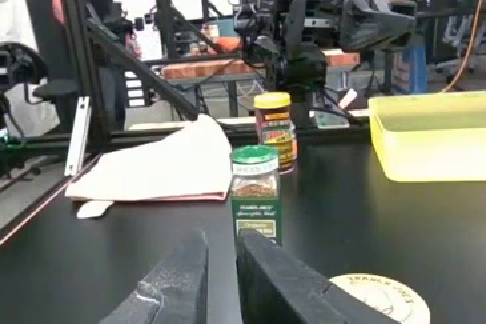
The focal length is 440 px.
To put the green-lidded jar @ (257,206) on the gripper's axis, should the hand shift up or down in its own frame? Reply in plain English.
You'd move down.

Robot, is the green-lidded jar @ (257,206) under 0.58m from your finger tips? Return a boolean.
true

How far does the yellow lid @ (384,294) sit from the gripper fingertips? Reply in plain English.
0.116m, roughly.

